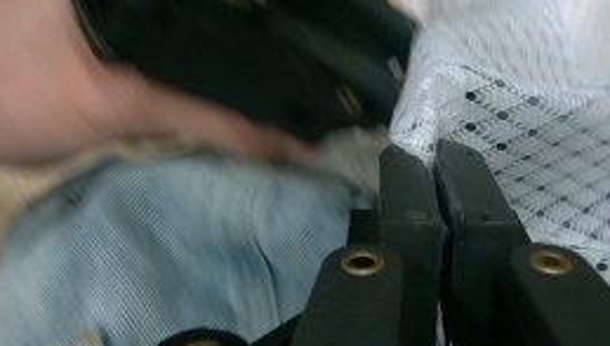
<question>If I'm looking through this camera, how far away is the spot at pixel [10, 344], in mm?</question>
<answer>Roughly 230 millimeters.</answer>
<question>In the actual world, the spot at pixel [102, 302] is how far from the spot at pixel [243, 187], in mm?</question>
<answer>About 70 millimeters apart.</answer>
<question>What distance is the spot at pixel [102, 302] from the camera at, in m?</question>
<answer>Maybe 0.216 meters.</answer>
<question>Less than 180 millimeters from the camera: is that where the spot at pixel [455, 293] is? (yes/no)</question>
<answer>yes</answer>
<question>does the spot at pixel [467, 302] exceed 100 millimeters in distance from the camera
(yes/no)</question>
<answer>no</answer>
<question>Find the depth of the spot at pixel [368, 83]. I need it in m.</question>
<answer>The depth is 0.142 meters.</answer>
